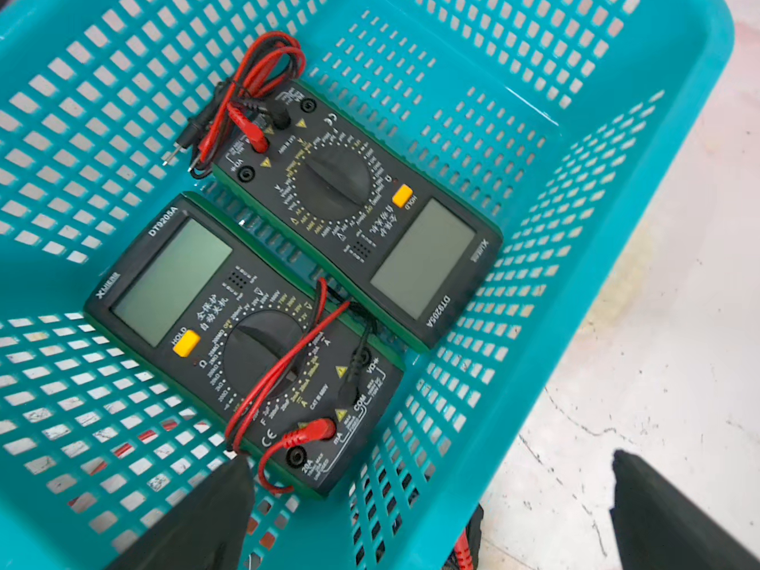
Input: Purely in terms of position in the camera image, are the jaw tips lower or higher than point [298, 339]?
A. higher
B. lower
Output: B
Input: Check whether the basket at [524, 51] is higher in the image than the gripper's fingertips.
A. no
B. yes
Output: B
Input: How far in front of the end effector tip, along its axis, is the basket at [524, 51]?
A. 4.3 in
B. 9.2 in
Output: B
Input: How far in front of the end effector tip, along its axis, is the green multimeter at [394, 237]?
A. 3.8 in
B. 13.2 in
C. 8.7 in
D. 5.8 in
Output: D
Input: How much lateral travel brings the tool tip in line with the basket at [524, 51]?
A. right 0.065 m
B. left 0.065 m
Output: A
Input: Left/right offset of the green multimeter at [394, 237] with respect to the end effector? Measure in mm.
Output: left 20 mm
